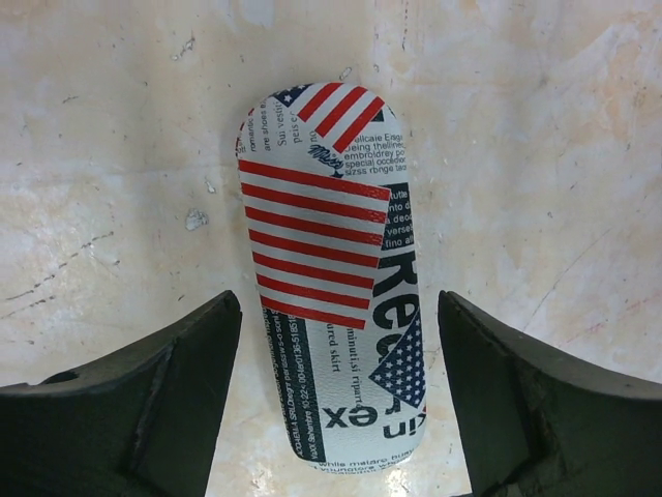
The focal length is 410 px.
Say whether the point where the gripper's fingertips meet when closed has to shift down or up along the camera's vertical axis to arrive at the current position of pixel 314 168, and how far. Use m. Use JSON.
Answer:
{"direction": "up", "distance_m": 0.046}

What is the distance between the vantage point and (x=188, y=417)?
9.9 cm

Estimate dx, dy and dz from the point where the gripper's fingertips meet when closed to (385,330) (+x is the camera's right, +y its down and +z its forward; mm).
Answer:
(17, 11, -2)

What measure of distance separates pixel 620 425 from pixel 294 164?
0.110m

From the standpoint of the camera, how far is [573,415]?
6.2 centimetres

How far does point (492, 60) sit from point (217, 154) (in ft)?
0.405

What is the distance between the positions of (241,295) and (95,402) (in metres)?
0.114

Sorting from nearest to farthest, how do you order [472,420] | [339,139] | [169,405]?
[169,405] → [472,420] → [339,139]

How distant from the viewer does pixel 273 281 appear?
0.476 ft

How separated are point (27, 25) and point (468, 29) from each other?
6.54 inches

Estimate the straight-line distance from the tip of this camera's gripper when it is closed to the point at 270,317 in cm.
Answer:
2.6

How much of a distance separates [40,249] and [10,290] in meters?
0.021

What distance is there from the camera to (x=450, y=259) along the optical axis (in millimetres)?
190

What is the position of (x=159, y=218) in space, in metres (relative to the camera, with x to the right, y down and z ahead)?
(-0.071, -0.012, 0.162)

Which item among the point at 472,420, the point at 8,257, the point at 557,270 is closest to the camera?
the point at 472,420

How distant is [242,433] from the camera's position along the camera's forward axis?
191 millimetres

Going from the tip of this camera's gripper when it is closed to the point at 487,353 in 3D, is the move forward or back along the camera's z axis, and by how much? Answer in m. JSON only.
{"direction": "back", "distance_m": 0.052}

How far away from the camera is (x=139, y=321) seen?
170 millimetres

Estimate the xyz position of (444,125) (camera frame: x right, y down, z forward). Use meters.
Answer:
(0.047, -0.054, 0.175)

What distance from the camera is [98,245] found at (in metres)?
0.160

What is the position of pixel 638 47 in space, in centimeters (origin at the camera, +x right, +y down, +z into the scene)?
(13.9, -9.3, 18.4)

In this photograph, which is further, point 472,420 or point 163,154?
point 163,154

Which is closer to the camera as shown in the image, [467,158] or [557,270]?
[467,158]

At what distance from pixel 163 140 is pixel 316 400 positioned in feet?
0.382

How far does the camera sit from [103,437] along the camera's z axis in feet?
0.211

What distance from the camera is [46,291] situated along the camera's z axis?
16.0 centimetres

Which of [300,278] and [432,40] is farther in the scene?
[432,40]
